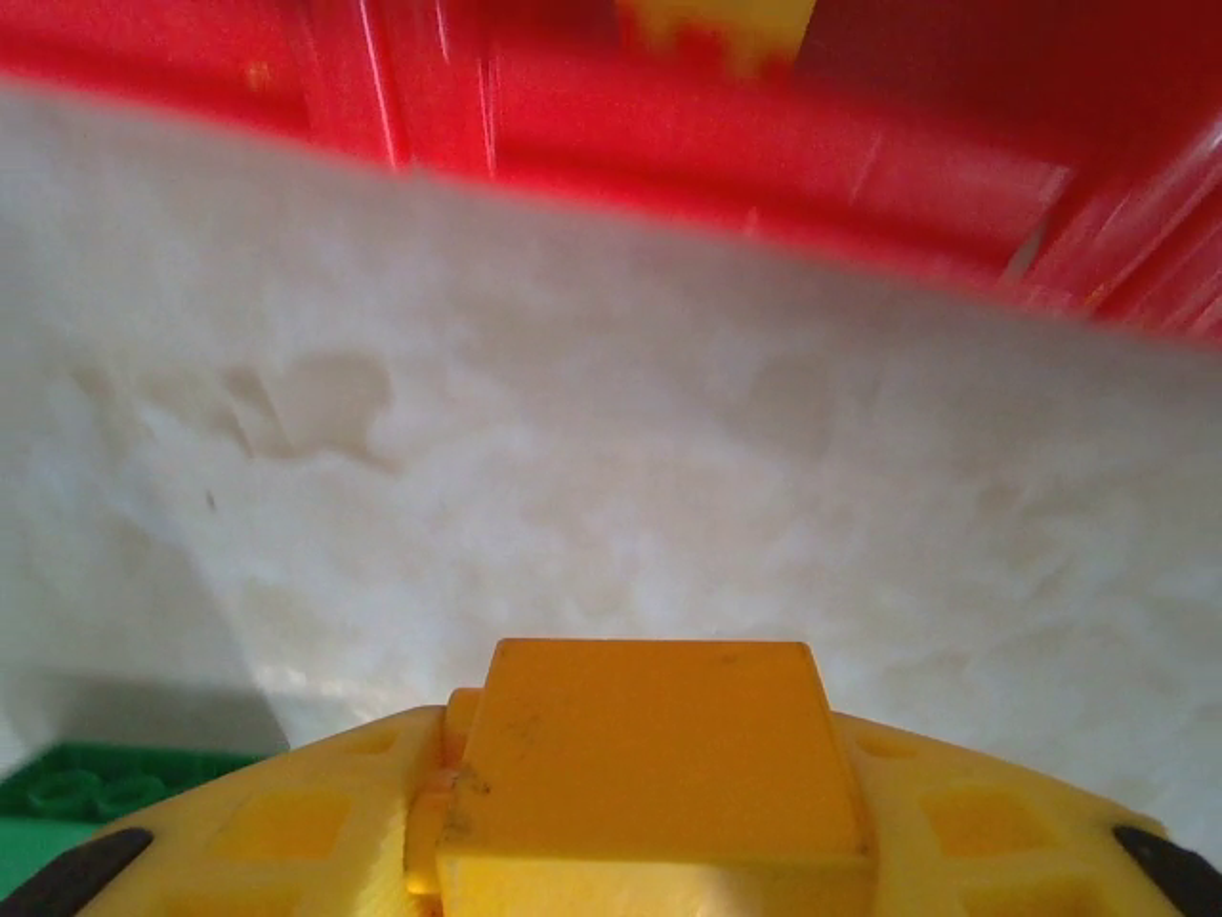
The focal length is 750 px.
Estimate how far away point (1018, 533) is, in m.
0.163
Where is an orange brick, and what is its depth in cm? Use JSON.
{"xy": [650, 765], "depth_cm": 7.5}
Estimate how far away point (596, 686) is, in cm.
8.5
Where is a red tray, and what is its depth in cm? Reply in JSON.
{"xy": [766, 163], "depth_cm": 11.9}
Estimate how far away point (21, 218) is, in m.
0.168
